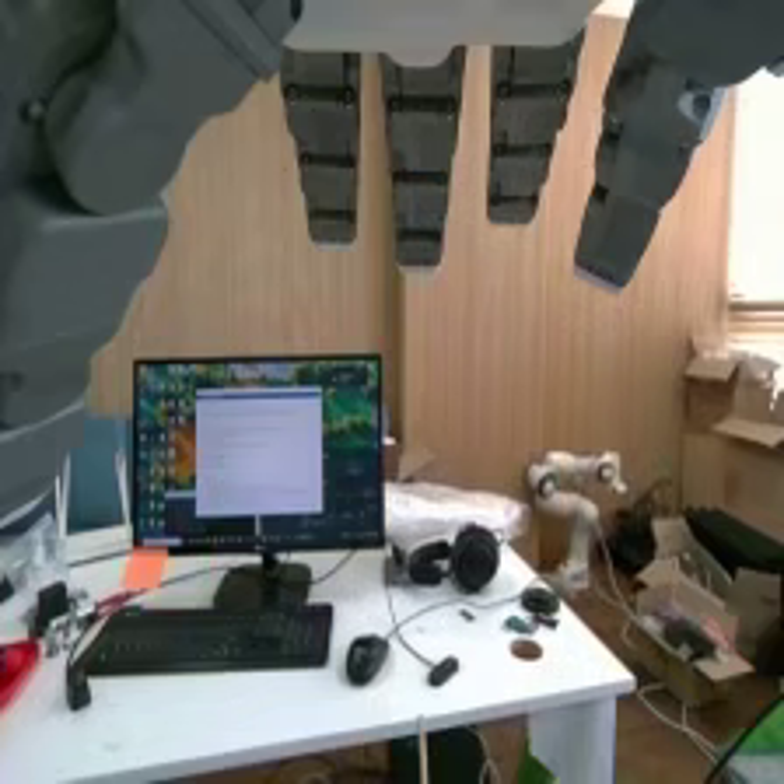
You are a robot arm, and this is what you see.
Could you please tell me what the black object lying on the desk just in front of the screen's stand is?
It is a black computer keyboard.

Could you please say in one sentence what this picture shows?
A grey robotic hand hangs in view above a white desk with computer equipment on it, in a cluttered room.

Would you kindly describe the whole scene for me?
A white desk holds a lit monitor, a black keyboard, a mouse, headphones and various small items, with dark grey robotic fingers reaching down from the top of the view. Behind the desk is a wood-panelled surface, and to the right are a white robot arm and several open cardboard boxes on the floor. A bright window is at the right edge.

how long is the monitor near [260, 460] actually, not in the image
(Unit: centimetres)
53.1cm.

